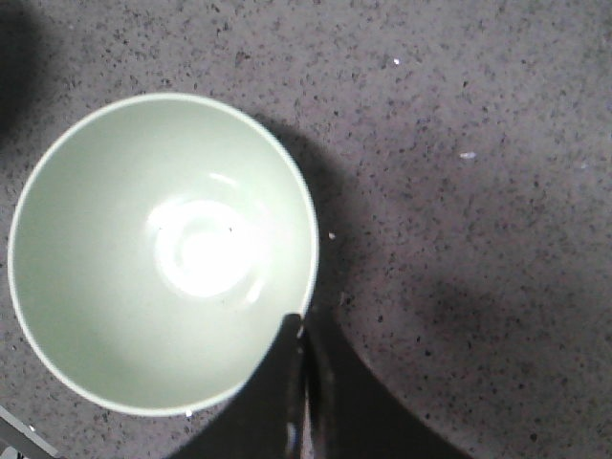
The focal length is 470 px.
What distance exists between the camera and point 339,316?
23.5 cm

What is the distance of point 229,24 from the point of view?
259 millimetres

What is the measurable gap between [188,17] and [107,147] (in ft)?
0.320

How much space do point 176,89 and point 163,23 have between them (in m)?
0.039

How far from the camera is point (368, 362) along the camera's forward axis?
0.757 feet

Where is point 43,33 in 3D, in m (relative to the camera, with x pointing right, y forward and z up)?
(-0.151, 0.276, 0.107)

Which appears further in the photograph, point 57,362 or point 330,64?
point 330,64

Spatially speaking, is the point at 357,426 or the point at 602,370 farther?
the point at 602,370

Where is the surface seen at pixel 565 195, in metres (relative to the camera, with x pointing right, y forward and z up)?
(0.124, 0.224, 0.011)

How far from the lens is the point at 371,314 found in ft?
0.763

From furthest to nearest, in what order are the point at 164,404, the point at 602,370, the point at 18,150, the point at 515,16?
the point at 18,150, the point at 515,16, the point at 602,370, the point at 164,404

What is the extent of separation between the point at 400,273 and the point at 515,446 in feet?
0.304

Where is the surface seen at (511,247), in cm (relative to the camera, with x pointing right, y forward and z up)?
(9.9, 22.6, -1.4)

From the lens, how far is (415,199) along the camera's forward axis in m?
0.235

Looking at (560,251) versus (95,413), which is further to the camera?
(95,413)

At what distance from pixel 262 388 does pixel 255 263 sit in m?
0.158

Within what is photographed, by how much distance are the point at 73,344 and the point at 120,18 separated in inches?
7.08

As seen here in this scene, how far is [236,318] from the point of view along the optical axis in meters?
0.228

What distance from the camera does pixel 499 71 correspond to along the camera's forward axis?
0.769ft

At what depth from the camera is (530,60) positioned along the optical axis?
9.16 inches

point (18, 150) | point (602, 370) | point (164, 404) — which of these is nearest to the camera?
point (164, 404)

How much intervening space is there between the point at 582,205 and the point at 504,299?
0.057 meters

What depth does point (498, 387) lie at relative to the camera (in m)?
0.221
